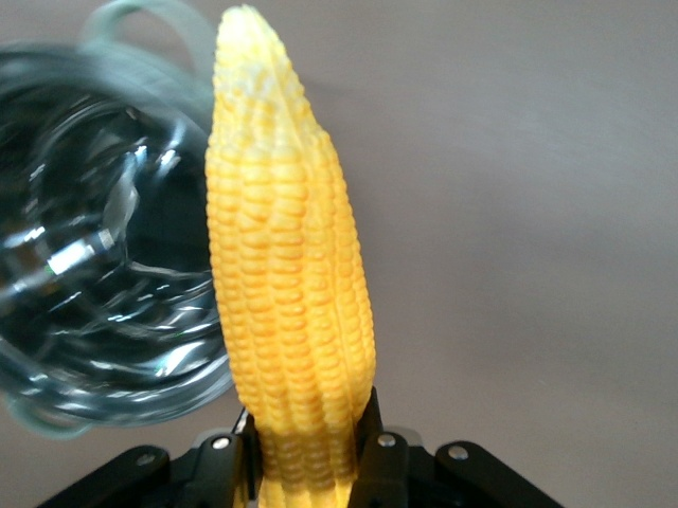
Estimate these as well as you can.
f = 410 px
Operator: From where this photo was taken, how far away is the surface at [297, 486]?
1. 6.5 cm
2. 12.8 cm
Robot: 2
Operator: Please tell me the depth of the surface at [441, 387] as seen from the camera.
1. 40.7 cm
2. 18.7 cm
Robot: 1
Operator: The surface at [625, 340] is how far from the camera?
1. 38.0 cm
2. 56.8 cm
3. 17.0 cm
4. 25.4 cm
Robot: 1
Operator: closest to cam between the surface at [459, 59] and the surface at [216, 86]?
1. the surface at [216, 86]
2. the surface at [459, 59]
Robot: 1
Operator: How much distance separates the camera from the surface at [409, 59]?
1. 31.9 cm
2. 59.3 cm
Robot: 1
